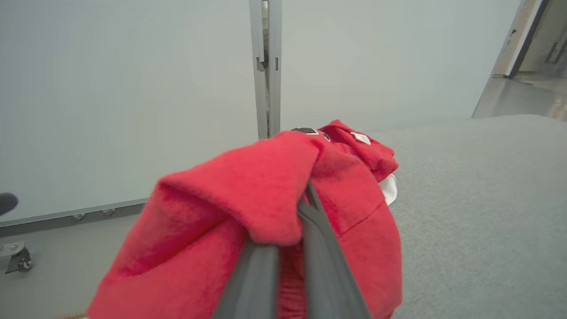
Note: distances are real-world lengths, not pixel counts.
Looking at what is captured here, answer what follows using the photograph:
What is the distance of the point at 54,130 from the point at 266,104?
2.010 feet

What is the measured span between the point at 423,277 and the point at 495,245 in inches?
4.55

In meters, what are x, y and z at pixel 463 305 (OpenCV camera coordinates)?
(0.177, 0.129, 0.204)

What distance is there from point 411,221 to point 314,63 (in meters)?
0.573

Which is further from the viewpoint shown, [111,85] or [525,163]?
[111,85]

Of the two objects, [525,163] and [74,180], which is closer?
[525,163]

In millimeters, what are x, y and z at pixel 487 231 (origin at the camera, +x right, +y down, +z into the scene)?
(266, 74, 273)

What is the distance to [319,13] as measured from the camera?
60.6 centimetres

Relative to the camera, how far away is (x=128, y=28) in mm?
506

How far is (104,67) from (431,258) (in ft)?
2.577

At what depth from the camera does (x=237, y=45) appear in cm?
59.8

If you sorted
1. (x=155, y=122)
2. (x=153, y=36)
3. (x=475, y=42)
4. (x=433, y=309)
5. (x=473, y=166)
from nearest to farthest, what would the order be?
(x=433, y=309)
(x=473, y=166)
(x=153, y=36)
(x=155, y=122)
(x=475, y=42)

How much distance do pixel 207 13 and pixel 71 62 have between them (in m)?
0.360

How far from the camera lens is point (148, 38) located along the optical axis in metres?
0.531

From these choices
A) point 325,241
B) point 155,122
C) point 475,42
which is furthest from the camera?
point 475,42

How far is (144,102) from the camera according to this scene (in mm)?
608

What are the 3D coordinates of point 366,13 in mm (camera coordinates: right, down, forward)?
(245, -483, 639)

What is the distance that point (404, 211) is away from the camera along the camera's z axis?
30.9cm

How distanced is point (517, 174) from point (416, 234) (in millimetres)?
289

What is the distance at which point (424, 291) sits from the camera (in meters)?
0.217

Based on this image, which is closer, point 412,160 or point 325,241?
point 325,241

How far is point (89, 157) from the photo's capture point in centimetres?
64.3

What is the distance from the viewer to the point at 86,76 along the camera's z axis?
1.755 ft
